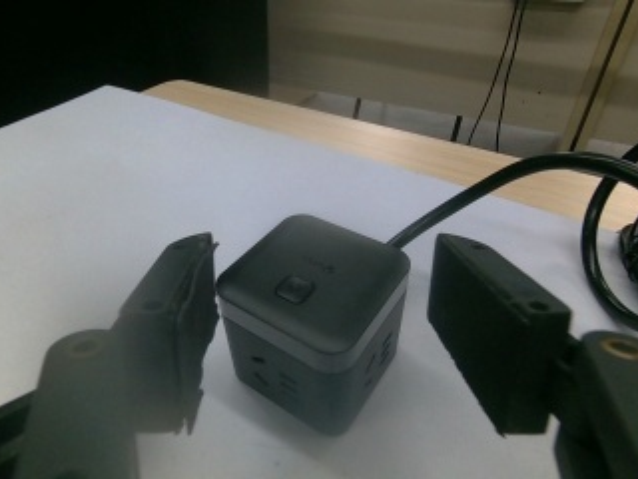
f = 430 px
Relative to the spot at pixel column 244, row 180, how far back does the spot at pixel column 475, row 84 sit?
97.0 centimeters.

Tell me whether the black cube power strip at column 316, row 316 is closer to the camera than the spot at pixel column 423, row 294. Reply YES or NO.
YES.

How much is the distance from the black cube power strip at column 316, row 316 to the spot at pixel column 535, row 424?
7.9 centimeters.

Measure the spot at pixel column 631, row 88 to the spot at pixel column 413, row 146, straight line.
104.9 centimeters.

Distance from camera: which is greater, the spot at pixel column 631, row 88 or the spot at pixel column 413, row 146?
The spot at pixel column 631, row 88.

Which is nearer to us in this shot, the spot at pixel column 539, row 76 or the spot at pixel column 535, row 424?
The spot at pixel column 535, row 424.

